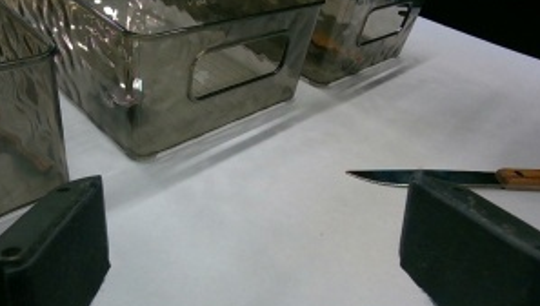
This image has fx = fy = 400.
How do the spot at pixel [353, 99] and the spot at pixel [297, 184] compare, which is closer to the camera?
the spot at pixel [297, 184]
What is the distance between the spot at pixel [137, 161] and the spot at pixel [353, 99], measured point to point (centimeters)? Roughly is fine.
~20 cm
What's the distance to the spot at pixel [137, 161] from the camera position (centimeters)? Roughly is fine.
~22 cm
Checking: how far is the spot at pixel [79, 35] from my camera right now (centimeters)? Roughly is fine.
~21 cm
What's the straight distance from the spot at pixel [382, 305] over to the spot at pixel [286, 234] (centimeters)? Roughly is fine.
~6 cm
